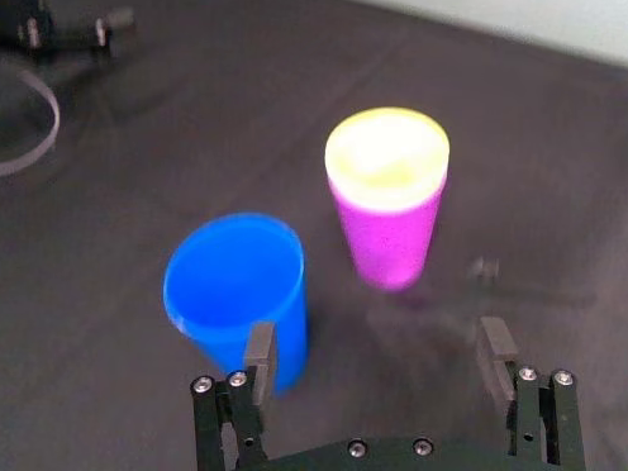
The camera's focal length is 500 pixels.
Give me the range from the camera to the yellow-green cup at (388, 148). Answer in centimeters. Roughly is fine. 26 cm
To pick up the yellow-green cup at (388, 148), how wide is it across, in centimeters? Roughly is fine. 6 cm
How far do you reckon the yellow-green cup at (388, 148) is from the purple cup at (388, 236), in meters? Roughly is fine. 0.05 m
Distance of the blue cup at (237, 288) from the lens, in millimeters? 273 mm
